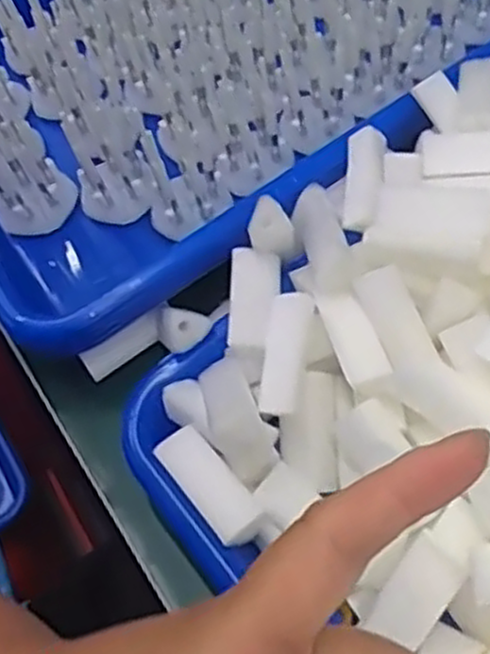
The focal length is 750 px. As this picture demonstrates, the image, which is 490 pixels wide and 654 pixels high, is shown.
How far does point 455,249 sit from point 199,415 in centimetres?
11.9

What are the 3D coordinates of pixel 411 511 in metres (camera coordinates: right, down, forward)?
(0.038, 0.041, 0.178)

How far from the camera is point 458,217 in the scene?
0.291m

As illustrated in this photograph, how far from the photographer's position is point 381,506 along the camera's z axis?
177 mm

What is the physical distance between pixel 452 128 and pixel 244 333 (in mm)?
126

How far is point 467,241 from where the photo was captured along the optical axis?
29.1cm

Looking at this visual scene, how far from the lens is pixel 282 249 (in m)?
0.317

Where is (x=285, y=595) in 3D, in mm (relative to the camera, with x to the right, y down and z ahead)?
(9, 58, 177)

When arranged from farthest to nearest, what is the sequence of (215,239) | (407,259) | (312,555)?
(215,239) > (407,259) > (312,555)

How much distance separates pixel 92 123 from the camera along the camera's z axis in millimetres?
386

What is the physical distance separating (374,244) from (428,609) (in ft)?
0.426

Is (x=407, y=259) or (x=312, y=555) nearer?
(x=312, y=555)

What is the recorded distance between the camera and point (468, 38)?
0.386 metres

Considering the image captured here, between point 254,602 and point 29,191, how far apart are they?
0.261 m

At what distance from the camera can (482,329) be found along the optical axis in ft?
0.889

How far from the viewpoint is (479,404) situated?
0.277 metres

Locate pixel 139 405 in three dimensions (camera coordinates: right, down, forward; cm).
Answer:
(-4.1, 3.0, 30.5)

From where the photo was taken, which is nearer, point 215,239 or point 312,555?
point 312,555

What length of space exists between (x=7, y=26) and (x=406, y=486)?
0.353 meters

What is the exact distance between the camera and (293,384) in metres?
0.295

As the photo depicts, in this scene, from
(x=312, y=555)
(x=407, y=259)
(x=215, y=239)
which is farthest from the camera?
(x=215, y=239)
